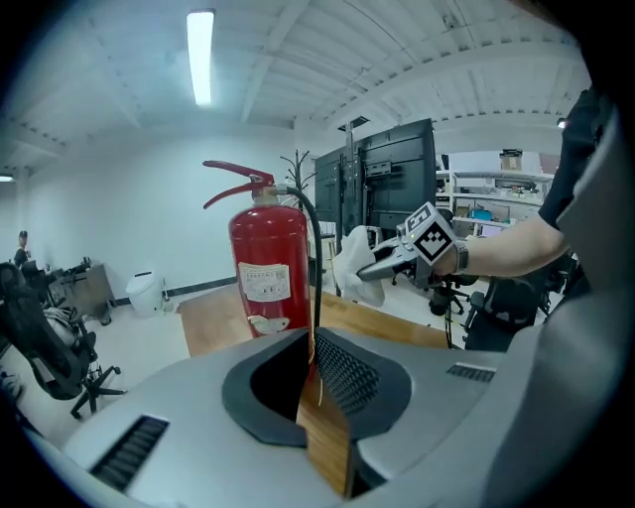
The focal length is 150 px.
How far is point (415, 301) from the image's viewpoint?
1.64 metres

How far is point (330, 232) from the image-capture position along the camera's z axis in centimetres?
239.8

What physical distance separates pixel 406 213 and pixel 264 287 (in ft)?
3.02

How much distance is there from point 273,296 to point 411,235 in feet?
0.78

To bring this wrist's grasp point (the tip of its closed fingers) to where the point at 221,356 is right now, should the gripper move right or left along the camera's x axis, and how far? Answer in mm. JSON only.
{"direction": "left", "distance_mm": 54}

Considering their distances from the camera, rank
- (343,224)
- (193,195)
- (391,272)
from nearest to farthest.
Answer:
(391,272) < (343,224) < (193,195)

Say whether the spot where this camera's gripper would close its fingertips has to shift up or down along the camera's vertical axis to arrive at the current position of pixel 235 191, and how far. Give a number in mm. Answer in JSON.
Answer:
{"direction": "up", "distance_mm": 138}

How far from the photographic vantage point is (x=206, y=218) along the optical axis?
1984 millimetres

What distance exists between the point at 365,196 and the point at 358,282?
2.841 feet

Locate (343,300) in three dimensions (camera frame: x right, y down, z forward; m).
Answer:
(0.138, 0.227, 0.627)

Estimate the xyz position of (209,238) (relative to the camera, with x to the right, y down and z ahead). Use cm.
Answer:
(-158.6, -15.1, 205.6)

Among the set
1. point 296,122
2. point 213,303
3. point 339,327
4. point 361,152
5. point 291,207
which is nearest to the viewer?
point 291,207

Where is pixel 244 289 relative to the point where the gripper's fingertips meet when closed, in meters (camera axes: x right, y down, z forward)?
(-0.109, 0.008, 0.097)

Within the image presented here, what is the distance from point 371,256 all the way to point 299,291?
17.3 cm

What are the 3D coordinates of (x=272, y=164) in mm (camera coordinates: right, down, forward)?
(-692, -1465, 2356)

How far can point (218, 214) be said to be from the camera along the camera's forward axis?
207.4cm

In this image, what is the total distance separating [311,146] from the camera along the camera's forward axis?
2479mm

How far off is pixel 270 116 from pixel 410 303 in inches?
145.42

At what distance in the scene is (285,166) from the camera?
2480 mm

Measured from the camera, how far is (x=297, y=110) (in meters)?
2.05

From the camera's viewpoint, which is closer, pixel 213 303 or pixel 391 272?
pixel 391 272

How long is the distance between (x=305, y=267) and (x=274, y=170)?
265.5 cm

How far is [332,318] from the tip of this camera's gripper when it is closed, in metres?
0.46

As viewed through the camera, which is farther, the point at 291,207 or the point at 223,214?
the point at 223,214

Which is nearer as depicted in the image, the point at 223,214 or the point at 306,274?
the point at 306,274

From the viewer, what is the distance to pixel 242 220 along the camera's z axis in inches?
7.33

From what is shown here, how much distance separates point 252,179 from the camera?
20.4cm
